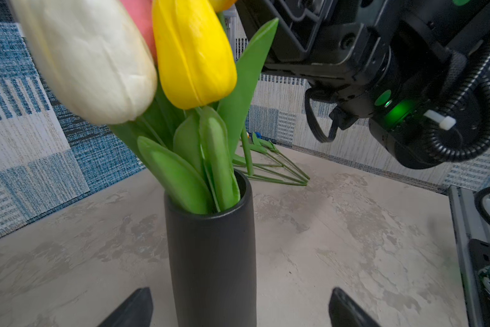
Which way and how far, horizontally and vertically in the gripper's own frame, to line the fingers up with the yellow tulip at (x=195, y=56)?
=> Go 15 mm left and 91 mm up.
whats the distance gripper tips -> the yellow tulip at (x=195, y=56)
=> About 97 mm from the yellow tulip at (x=195, y=56).
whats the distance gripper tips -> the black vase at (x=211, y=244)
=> About 57 mm from the black vase at (x=211, y=244).
